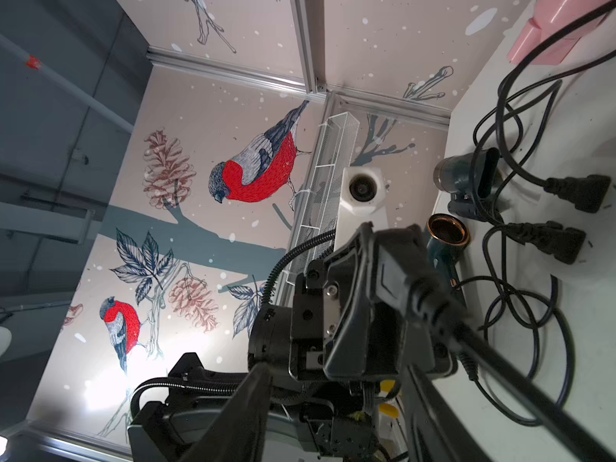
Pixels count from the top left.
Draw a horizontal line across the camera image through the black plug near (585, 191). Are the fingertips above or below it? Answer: below
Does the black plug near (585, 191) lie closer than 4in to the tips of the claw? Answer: no
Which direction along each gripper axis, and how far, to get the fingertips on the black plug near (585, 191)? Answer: right by 7.6in / up by 0.9in / forward by 5.1in
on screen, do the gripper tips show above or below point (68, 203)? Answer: below
